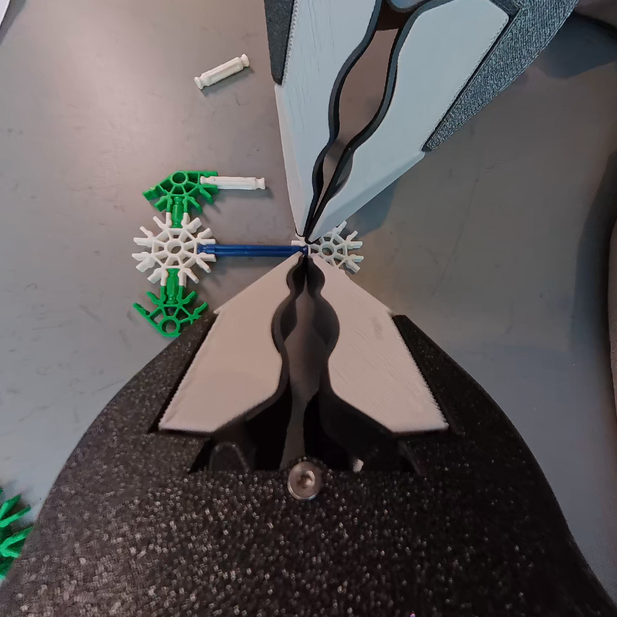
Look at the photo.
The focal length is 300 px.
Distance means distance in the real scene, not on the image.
- How far off is pixel <275, 317> from pixel <605, 80>?
- 28.8 cm
- How far off is pixel <368, 323> from pixel <289, 420>?
- 7.5 cm
- How far off is pixel <586, 174> from pixel <282, 109>?
- 20.2 cm
- Compute the depth of pixel <275, 317> in camera coordinates.
- 9.6 cm
- Say the depth of pixel <282, 109>.
- 10.8 cm
- Looking at this photo, what's the depth of pixel <586, 174>?
- 18.4 cm
